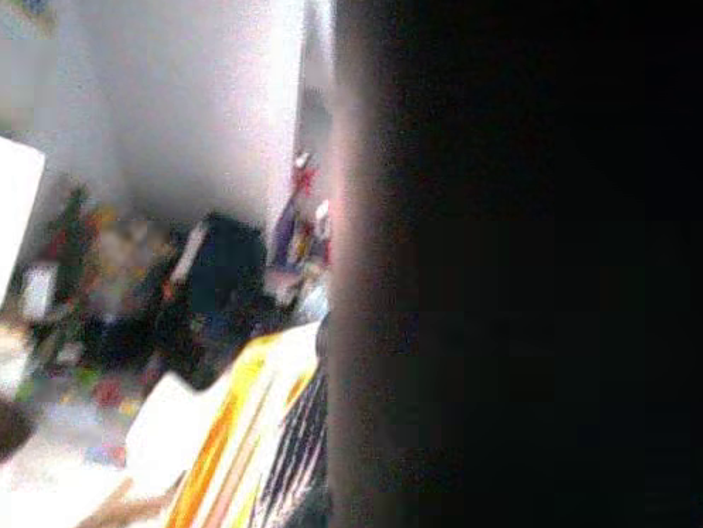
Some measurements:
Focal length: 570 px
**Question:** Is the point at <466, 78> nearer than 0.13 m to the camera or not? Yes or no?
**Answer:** yes

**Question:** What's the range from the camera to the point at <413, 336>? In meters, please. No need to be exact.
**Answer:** around 0.06 m

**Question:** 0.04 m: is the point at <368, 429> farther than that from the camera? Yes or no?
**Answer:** yes

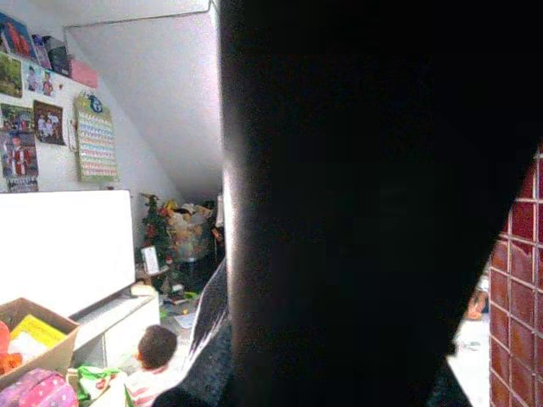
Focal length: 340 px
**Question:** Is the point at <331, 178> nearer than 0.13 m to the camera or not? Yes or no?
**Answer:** yes

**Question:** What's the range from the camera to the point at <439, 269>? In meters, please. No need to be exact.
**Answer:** around 0.06 m

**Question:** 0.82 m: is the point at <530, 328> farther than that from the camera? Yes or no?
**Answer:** no

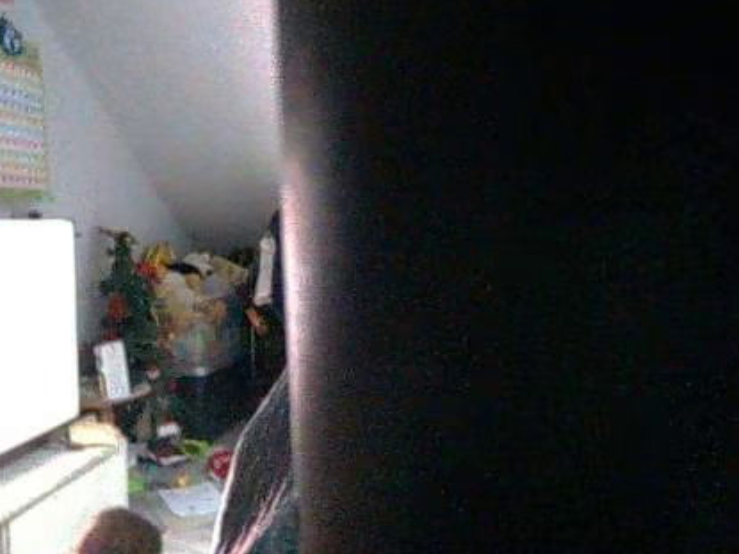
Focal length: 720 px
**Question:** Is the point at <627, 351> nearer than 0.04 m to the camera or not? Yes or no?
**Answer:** no

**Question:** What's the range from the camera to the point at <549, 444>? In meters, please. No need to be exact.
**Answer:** around 0.07 m

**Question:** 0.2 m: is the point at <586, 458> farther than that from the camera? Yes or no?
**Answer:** no

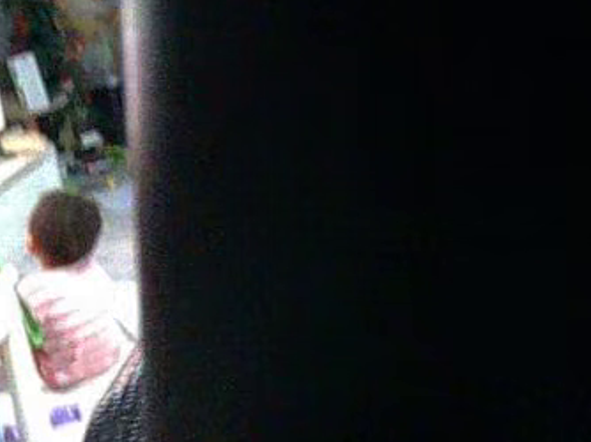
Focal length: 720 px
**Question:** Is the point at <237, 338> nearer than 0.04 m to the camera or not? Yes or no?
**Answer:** no

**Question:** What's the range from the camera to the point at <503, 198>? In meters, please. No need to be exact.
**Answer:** around 0.06 m

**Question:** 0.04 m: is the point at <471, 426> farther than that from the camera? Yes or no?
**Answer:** yes

